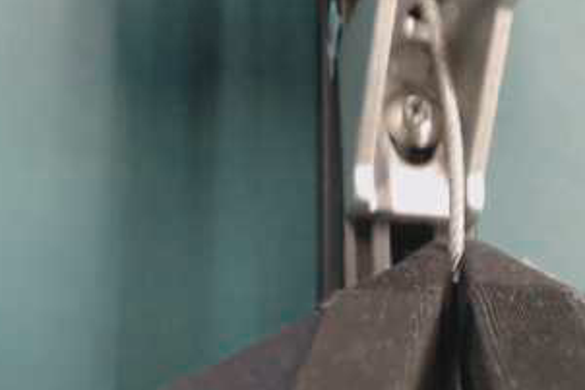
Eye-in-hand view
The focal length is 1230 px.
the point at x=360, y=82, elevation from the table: 4.6 cm
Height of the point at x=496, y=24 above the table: 5.7 cm
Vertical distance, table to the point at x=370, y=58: 5.1 cm
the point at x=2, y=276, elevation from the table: 0.0 cm
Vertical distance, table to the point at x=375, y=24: 5.5 cm
